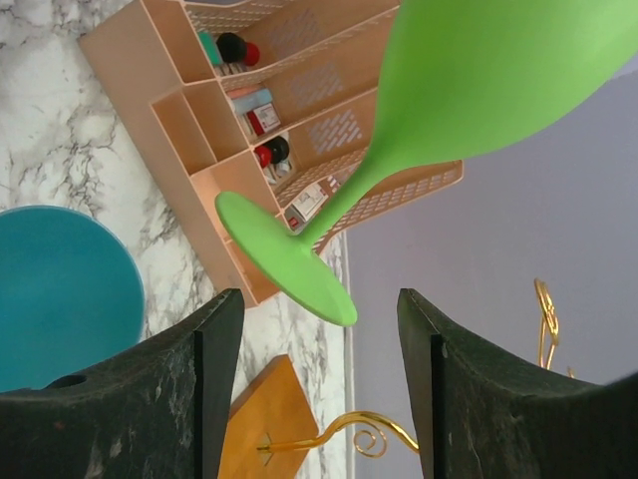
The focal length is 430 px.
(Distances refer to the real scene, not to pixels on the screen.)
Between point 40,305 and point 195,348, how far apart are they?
0.513 feet

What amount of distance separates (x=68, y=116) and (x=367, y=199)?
44.8 cm

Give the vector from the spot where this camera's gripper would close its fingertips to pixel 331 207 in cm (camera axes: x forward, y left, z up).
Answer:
(2.4, -0.4, 3.3)

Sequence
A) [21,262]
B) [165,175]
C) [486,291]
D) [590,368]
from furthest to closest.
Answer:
[486,291], [590,368], [165,175], [21,262]

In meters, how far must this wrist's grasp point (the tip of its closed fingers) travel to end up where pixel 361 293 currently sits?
0.70

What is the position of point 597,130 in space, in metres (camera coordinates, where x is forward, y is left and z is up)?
(0.731, -0.488, 0.191)

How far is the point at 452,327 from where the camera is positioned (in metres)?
0.10

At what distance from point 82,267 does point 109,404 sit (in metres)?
0.17

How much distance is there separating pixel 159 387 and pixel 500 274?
0.71m

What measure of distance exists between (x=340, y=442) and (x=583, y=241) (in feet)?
1.62

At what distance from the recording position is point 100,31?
41.6cm

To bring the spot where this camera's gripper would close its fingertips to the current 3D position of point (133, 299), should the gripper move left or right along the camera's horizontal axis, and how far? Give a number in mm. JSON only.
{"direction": "left", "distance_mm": 91}

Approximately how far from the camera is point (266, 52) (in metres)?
0.68

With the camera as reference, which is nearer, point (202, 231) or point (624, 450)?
point (624, 450)

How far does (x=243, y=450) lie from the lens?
44.6 cm

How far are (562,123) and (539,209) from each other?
18.6cm

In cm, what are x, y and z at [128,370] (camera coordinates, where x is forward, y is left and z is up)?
(8.0, 3.5, -2.4)

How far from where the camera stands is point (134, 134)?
0.45 meters

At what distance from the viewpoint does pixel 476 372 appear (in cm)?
7.4

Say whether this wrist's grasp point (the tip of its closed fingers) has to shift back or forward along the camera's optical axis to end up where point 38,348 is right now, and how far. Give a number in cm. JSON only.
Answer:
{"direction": "forward", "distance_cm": 6.4}

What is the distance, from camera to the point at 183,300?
18.06 inches

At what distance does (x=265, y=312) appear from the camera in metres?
0.58

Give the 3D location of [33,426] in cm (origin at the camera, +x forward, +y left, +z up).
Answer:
(4.9, 3.2, -2.1)

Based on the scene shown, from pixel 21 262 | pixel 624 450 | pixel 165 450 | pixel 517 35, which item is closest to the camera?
pixel 624 450

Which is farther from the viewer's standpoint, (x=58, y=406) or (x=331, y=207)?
(x=331, y=207)

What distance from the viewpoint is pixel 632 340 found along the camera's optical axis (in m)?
0.56

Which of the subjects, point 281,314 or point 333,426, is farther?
point 281,314
